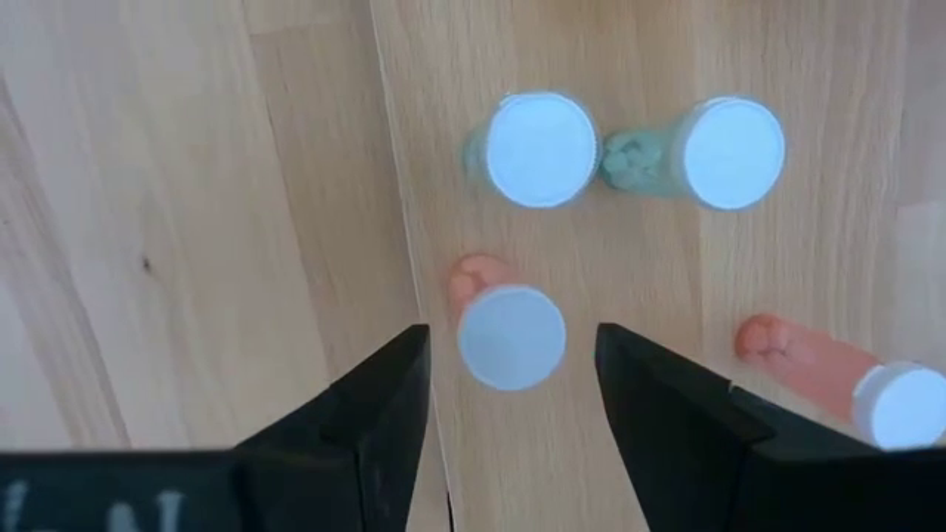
Prompt: Imagine a barrier running down the right edge of the frame. Which would be nearer to it sideways, the small pink bottle at column 875, row 393 or the white cap at column 510, row 337?
Response: the small pink bottle

Prompt: Loading items starting from the right side of the image, is the small pink bottle at column 875, row 393 loaded after or before the white cap at column 510, row 337?
Response: before

